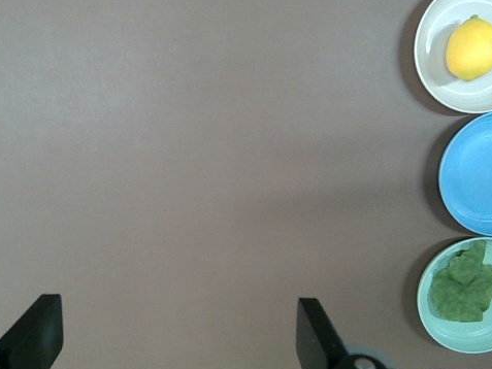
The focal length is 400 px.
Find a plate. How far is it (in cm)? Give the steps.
Pixel: (485, 172)
Edge pixels: (485, 113), (485, 234)
Size in pixels = 234 - 113 = 121 px
True size ≈ 19.0 cm
Depth = focal length · true size / size in pixels = 400 · 19.0 / 121 = 62.8 cm
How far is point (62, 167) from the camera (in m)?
0.625
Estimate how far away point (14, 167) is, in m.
0.624
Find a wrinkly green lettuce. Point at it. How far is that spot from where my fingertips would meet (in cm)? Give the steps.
Where the fingertips would meet: pixel (180, 317), depth ≈ 16.4 cm
Wrinkly green lettuce: pixel (462, 291), depth ≈ 64.8 cm
Ahead = object depth - fingertip depth = 64.8 - 16.4 = 48.4 cm
Right of the fingertips ≈ 43.1 cm
Down from the fingertips ≈ 14.2 cm
Straight-line distance = √(ahead² + right² + down²) = √(48.4² + 43.1² + 14.2²) = 66.3 cm
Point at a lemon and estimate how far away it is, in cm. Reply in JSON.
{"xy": [473, 48], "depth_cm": 54.7}
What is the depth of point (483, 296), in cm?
64.6
